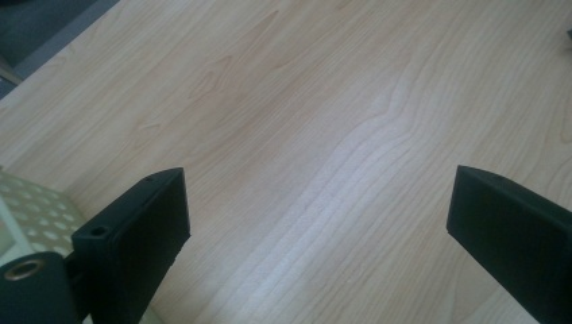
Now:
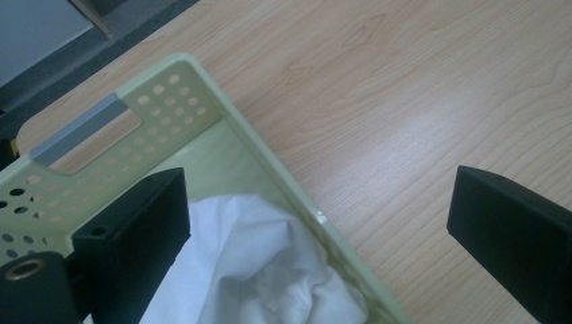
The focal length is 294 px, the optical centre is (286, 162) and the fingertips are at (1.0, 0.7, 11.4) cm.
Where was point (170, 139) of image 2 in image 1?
out of view
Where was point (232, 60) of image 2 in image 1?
[78, 127]
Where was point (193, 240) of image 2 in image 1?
out of view
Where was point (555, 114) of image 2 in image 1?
[392, 144]
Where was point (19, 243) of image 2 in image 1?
out of view
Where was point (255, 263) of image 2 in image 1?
out of view
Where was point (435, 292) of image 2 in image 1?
out of view
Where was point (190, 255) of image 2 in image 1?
out of view
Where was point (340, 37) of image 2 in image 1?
[187, 86]
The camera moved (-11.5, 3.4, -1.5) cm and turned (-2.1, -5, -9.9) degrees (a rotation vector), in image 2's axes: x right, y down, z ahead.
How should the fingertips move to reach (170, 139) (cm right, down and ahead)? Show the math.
Match in image 1: out of view, so can't triangulate
Depth ≈ 28.0 cm
Right of the camera = (x − centre x) × depth / focal length = (170 − 286) × 28.0 / 294 = -11.0 cm
Down from the camera = (y − centre y) × depth / focal length = (139 − 162) × 28.0 / 294 = -2.2 cm
Offset = (right, down, depth) − fingertips = (-11.0, -2.2, 28.0) − (1.0, 0.7, 11.4) = (-12.0, -2.9, 16.6) cm
If I closed now, would that point be between the fingertips? no
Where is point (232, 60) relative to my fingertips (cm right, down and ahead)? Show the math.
Match in image 1: (78, 127)
Lens distortion: small
Corrected for the turn = (78, 127) rotated by (2.1, 5, 9.9) degrees = (122, 87)
Disparity in x = 122 − 232 = -110 px
Pixels from centre = 122 − 286 = -164 px
Depth = (focal length × move right − pixels from centre × move ahead) / disparity = (294 × (-11.5) − (-164) × (-1.5)) / (-110) = (-3381 − 246) / (-110) = -3627 / (-110) = 33.0 cm
Right of the camera = (x − centre x) × depth / focal length = (232 − 286) × 33.0 / 294 = -6.1 cm
Down from the camera = (y − centre y) × depth / focal length = (60 − 162) × 33.0 / 294 = -11.4 cm
Offset = (right, down, depth) − fingertips = (-6.1, -11.4, 33.0) − (1.0, 0.7, 11.4) = (-7.1, -12.1, 21.6) cm
If I closed now, would that point be between the fingertips? no
